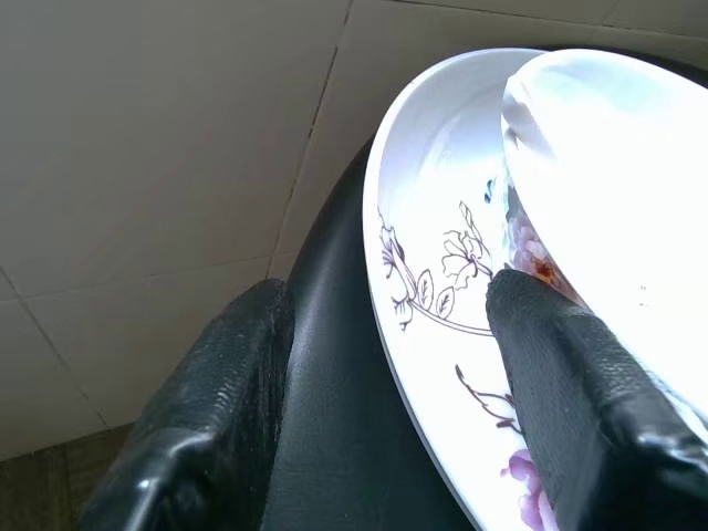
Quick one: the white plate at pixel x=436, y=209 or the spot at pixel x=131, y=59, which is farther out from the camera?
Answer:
The spot at pixel x=131, y=59.
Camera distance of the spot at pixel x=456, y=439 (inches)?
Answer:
3.6in.
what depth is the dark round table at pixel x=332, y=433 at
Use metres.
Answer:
0.099m.
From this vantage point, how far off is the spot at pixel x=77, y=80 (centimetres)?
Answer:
20.6cm.
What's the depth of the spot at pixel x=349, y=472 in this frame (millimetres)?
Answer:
95mm.
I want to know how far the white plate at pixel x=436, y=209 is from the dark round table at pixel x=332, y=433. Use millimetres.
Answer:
85mm.
